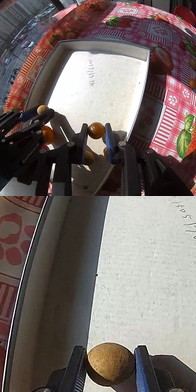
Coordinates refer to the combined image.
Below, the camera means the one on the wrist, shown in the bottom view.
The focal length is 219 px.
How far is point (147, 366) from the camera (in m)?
0.100
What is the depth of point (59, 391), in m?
0.081
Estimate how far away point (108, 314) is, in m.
0.146
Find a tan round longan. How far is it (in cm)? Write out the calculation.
Location: (110, 363)
Edges: (110, 342), (110, 386)
Span in the image = 386 − 342 = 44 px
Physical span ≈ 2.3 cm
Depth = focal length × physical span / span in the image = 219 × 2.3 / 44 = 11.4 cm
